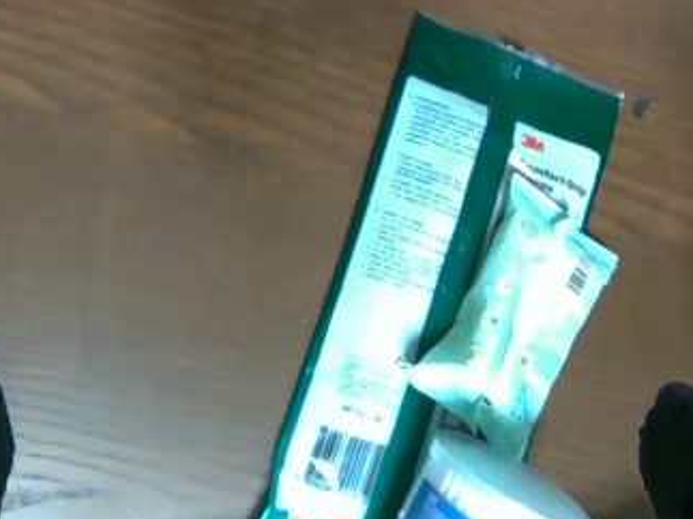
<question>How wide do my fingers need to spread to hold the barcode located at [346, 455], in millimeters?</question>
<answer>34mm</answer>
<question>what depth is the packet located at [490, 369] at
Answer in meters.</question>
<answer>0.352m</answer>
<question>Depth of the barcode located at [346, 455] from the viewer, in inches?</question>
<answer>14.1in</answer>
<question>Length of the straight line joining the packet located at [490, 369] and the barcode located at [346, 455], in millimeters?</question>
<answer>86mm</answer>
